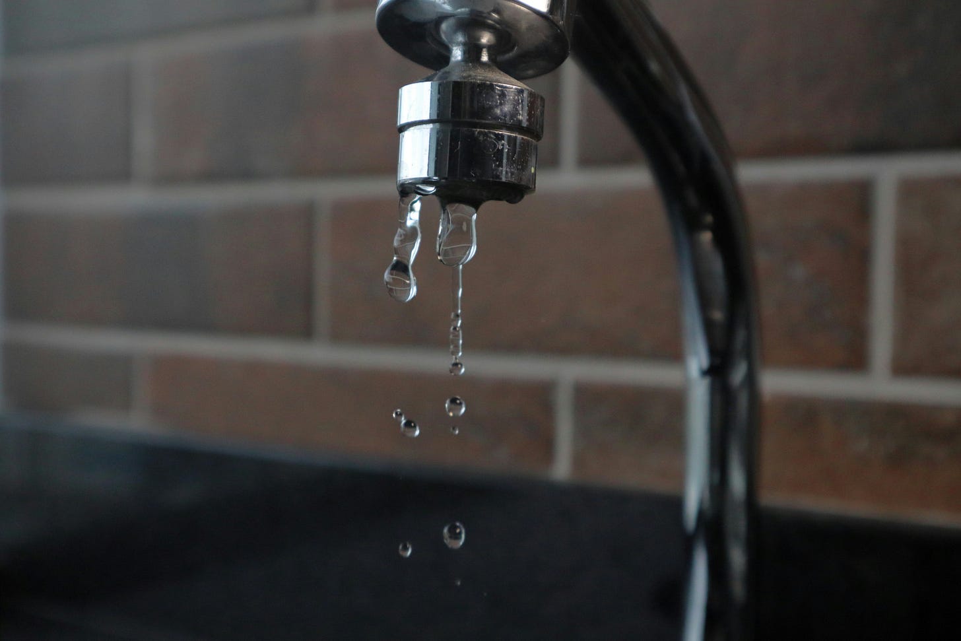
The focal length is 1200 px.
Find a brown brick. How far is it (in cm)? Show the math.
Location: (612, 276)
Edge pixels: (335, 284), (866, 268)
Size in the image = sqrt((866 - 335)^2 + (284 - 268)^2) = 531 px
Real size ≈ 21.5 cm
Distance = focal length * real size / size in the image = 1200 * 21.5 / 531 = 48.6 cm
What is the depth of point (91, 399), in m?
0.615
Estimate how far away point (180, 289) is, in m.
0.585
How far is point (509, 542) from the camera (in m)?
0.484
